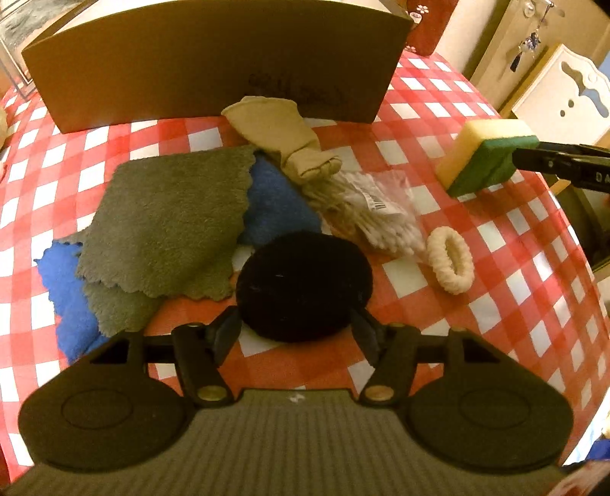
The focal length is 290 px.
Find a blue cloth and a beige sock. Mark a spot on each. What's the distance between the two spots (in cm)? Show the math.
Blue cloth: at (278, 206), depth ≈ 18.1 cm
Beige sock: at (282, 134), depth ≈ 19.5 cm
Difference across the image ≈ 5.5 cm
Depth difference = 19.5 − 18.1 = 1.4 cm
Total distance = √(difference across the image² + depth difference²) = √(5.5² + 1.4²) = 5.7 cm
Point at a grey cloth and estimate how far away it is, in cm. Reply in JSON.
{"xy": [167, 225], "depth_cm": 16.0}
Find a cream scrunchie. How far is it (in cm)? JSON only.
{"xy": [450, 260], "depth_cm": 19.8}
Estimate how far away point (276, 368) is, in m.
0.158
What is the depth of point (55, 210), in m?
0.183
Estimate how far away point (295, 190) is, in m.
0.188
